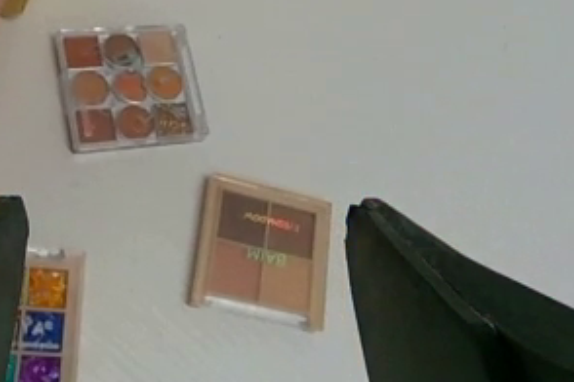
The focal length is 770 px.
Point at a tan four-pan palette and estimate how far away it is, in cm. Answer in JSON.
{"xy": [262, 246], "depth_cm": 39.0}
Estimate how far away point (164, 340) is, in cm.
35.8
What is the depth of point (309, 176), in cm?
41.9
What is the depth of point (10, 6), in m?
0.391
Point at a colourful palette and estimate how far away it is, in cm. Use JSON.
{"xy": [43, 324], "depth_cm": 34.1}
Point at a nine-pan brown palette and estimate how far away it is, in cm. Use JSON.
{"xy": [129, 88], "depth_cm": 40.1}
